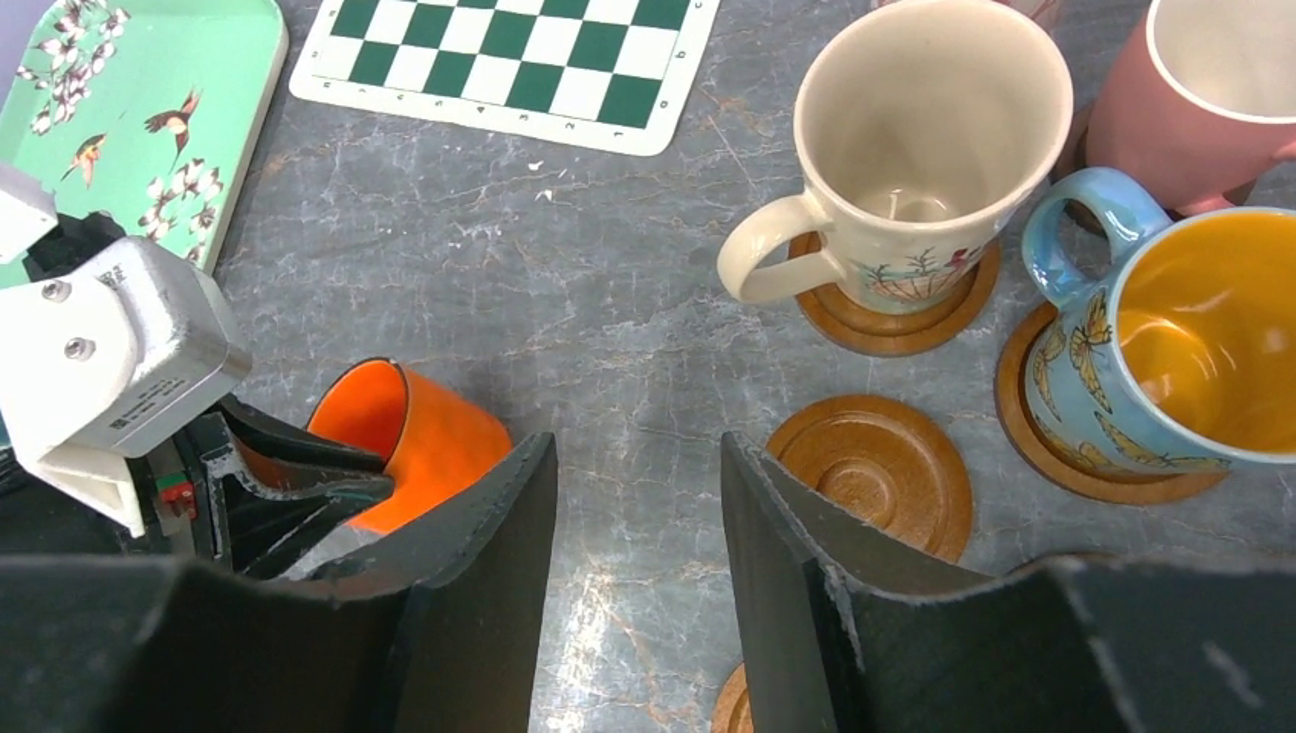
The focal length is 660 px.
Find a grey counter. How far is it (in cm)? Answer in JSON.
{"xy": [612, 306], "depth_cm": 41.2}
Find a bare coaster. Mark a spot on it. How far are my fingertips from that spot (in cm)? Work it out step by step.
Where the fingertips would meet: pixel (639, 445), depth ≈ 14.9 cm
Bare coaster: pixel (873, 475), depth ≈ 34.3 cm
Ahead = object depth − fingertip depth = 34.3 − 14.9 = 19.4 cm
Right of the fingertips ≈ 12.0 cm
Down from the fingertips ≈ 3.8 cm
Straight-line distance = √(ahead² + right² + down²) = √(19.4² + 12.0² + 3.8²) = 23.1 cm
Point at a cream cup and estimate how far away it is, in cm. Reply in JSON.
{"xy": [917, 138], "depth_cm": 31.2}
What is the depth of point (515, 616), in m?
0.10
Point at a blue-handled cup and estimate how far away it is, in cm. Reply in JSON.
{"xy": [1177, 341], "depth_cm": 30.7}
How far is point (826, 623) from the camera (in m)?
0.06
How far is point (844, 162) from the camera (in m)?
0.30
